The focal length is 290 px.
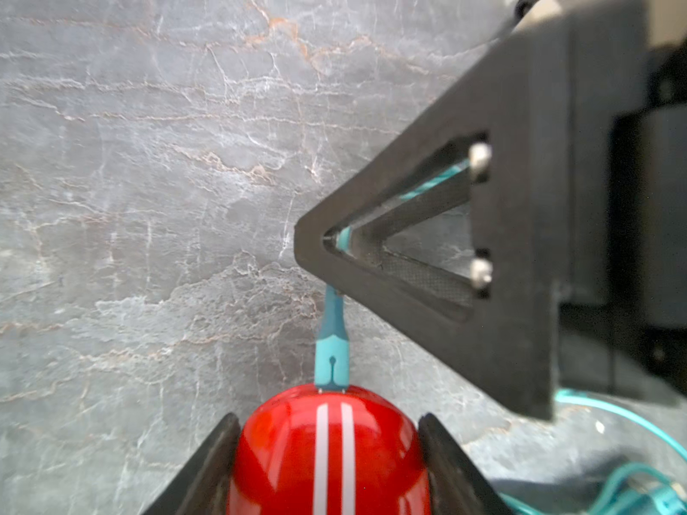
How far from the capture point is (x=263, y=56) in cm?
15.5

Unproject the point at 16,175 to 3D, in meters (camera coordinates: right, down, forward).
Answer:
(-0.148, -0.035, 0.122)

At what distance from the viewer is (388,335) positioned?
146 millimetres

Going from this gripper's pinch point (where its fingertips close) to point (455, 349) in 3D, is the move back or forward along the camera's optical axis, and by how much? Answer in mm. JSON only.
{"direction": "back", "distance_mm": 31}

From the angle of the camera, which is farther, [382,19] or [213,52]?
[382,19]

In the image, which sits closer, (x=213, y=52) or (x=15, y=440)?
(x=15, y=440)

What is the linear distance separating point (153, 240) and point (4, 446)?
94 millimetres

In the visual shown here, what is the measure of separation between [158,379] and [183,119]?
116 millimetres

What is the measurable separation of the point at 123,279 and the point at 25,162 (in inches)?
2.64

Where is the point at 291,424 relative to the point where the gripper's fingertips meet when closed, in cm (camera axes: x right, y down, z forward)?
(-0.8, -1.2, -2.3)

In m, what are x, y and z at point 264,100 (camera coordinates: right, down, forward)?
(-0.042, -0.078, 0.152)

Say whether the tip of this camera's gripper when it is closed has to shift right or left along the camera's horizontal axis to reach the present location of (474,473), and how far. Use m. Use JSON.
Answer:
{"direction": "right", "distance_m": 0.034}

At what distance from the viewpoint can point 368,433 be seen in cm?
7.2

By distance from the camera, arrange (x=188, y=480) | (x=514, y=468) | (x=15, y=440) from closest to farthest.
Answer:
(x=188, y=480) → (x=15, y=440) → (x=514, y=468)

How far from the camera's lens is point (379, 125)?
0.16 meters

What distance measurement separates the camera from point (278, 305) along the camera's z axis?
0.14 metres

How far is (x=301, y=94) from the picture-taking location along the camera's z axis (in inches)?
6.17

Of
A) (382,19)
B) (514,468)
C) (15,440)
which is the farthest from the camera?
(382,19)

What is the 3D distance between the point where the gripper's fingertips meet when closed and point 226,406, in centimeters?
5.8

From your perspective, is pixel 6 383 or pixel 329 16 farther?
pixel 329 16

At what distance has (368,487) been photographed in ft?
0.21

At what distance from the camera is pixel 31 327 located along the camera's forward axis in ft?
0.38

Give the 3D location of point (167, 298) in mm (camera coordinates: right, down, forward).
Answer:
(-81, 17, 127)

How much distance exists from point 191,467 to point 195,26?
0.19 meters

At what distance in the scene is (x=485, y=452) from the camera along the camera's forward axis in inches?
5.78

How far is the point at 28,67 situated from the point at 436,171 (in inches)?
7.63

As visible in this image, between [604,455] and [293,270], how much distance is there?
18.9 cm
